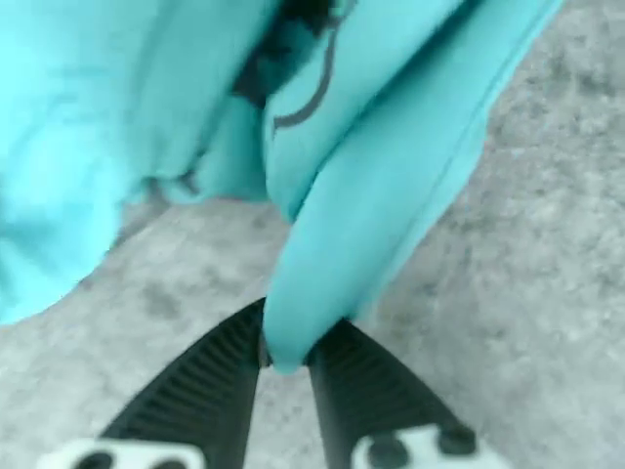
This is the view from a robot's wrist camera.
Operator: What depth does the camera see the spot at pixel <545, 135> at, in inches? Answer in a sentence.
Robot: I'd say 6.9 in.
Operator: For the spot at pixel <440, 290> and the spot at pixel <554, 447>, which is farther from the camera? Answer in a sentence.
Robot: That's the spot at pixel <554, 447>.
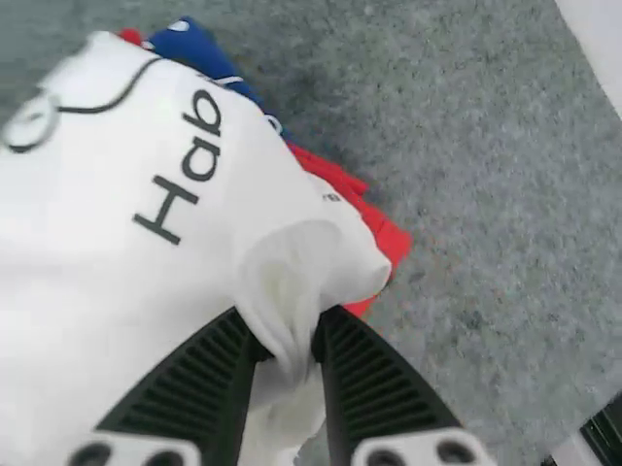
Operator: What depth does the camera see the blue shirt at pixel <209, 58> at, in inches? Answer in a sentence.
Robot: I'd say 10.0 in.
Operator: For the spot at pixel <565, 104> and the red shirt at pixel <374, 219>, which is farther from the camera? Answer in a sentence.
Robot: That's the spot at pixel <565, 104>.
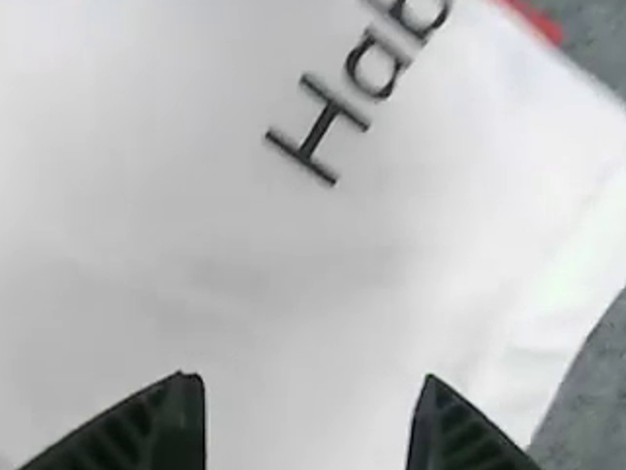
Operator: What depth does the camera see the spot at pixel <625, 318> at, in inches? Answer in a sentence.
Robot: I'd say 10.9 in.
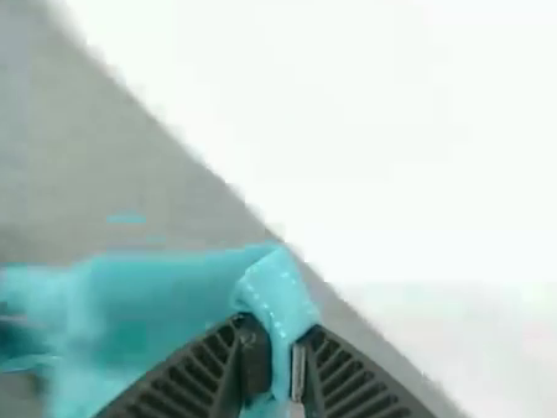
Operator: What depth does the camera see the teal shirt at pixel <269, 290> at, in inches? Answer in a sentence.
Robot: I'd say 5.2 in.
